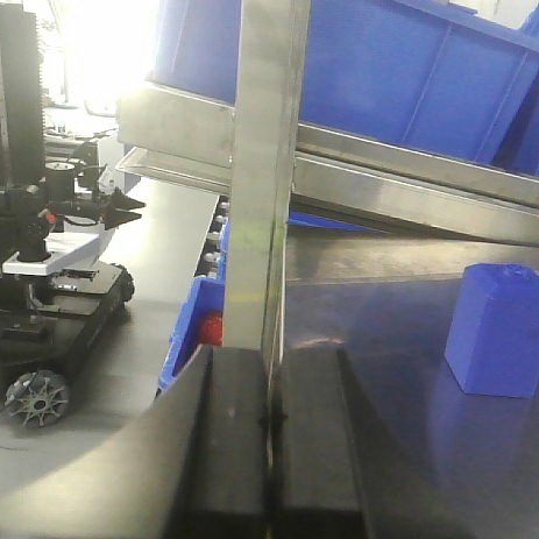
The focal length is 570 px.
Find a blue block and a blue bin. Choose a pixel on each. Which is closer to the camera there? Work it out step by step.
Blue block: at (506, 314), depth ~ 33.6 cm
Blue bin: at (422, 75), depth ~ 66.0 cm
Compare the depths: 33.6 < 66.0
Closer to the camera: blue block
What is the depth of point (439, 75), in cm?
66.2
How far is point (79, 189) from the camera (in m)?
1.193
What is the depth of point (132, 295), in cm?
176.3
